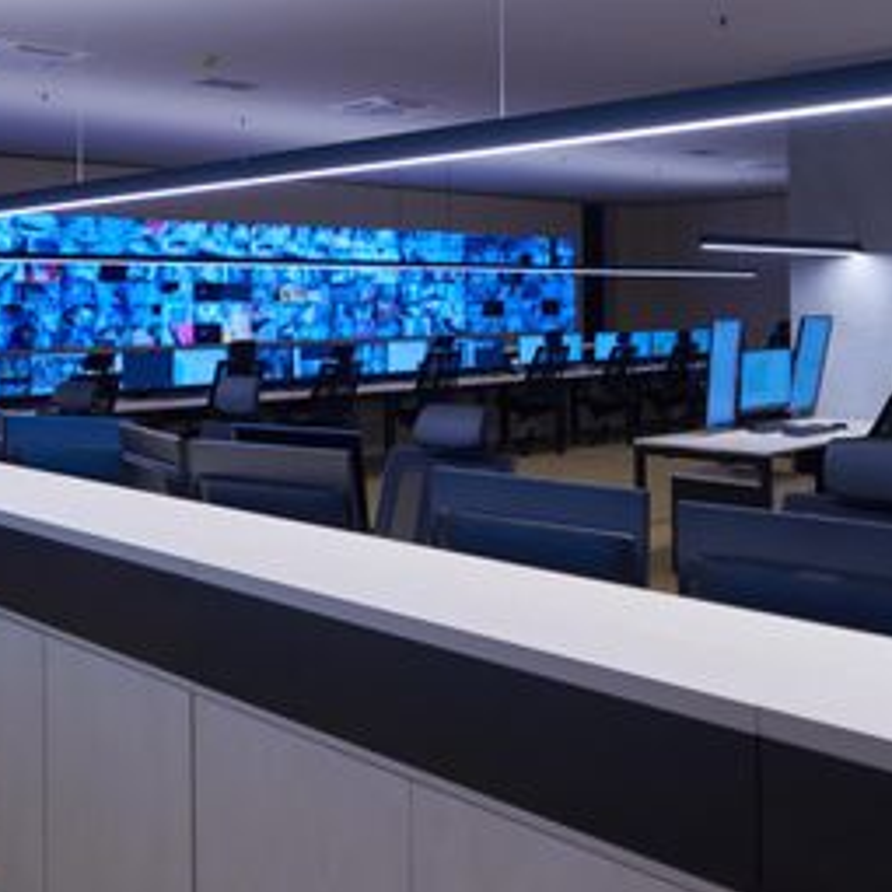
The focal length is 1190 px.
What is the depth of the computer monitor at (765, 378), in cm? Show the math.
Edges: (765, 348), (765, 415)
Real size: about 37.9 cm
Size in the image = 415 - 348 = 67 px
Depth = focal length * real size / size in the image = 1190 * 37.9 / 67 = 673.1 cm
